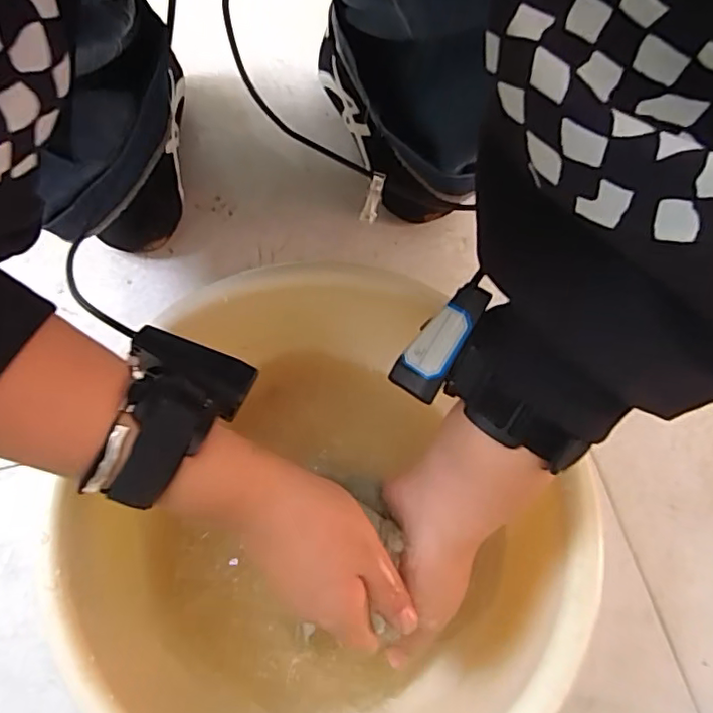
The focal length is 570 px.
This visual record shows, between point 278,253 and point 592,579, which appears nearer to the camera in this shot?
point 592,579

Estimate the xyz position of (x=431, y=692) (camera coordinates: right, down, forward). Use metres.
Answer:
(0.048, 0.222, 0.379)

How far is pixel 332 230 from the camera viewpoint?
0.557m

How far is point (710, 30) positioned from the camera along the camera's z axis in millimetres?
186

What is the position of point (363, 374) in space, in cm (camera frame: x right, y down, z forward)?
(0.4, 1.5, 46.8)

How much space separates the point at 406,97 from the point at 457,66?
0.056 meters

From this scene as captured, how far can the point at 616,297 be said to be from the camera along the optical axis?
0.748 ft

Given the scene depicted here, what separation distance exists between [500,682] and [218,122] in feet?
1.873

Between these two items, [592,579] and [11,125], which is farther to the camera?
[592,579]

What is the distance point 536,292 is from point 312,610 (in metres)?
0.188

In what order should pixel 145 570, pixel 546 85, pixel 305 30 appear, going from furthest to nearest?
pixel 305 30 > pixel 145 570 > pixel 546 85

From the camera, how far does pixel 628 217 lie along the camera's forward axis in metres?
0.208

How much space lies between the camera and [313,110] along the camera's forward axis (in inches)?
24.50

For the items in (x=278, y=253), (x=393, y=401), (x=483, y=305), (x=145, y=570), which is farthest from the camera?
(x=278, y=253)

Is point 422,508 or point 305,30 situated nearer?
point 422,508

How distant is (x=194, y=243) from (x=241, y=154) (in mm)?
116

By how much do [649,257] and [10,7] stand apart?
24.7 cm

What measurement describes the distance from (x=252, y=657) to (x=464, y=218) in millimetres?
423

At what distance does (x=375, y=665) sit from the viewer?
395 mm

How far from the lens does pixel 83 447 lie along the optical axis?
0.239m

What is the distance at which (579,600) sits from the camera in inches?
13.08

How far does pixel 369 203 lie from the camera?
0.489 m

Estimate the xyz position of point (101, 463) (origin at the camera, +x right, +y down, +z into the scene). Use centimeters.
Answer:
(-11.4, 4.7, 24.2)
